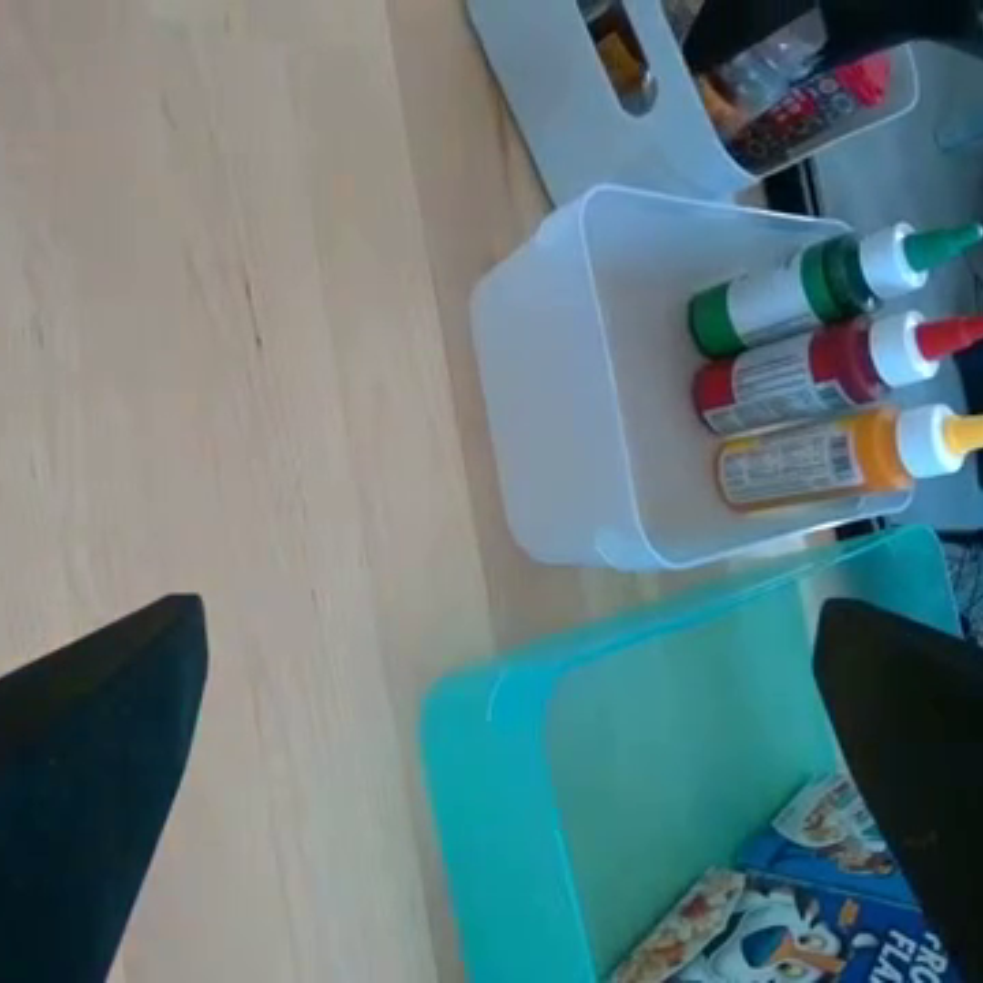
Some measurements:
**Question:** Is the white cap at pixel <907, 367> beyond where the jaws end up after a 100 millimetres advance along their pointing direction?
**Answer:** yes

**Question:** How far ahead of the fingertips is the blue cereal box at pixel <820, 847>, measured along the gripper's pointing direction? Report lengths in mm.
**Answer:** 188 millimetres

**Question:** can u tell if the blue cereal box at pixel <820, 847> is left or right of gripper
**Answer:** right

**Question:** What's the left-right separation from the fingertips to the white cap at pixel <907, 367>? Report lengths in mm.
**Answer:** 168 millimetres to the right

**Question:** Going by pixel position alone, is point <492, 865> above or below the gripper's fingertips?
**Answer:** below

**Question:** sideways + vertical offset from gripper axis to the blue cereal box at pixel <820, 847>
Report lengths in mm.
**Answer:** 144 millimetres to the right, 208 millimetres down

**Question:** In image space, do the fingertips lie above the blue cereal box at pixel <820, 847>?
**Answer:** yes

